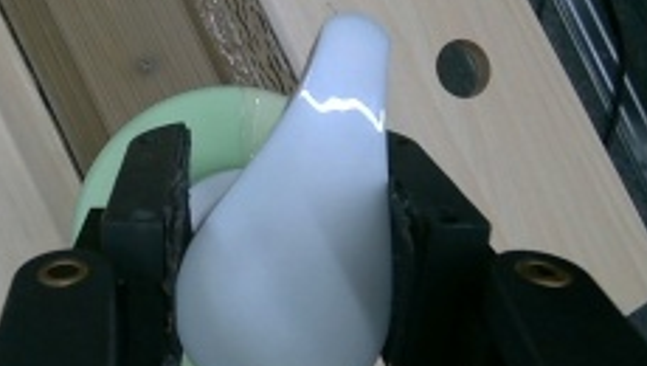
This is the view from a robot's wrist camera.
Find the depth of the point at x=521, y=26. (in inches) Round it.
Around 22 in.

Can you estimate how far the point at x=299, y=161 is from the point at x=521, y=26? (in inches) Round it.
Straight line: 20 in.

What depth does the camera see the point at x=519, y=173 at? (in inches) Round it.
I'd say 21 in.

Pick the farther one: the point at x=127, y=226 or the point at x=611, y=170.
The point at x=611, y=170 is further away.

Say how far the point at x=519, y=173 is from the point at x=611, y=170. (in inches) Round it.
About 3 in.

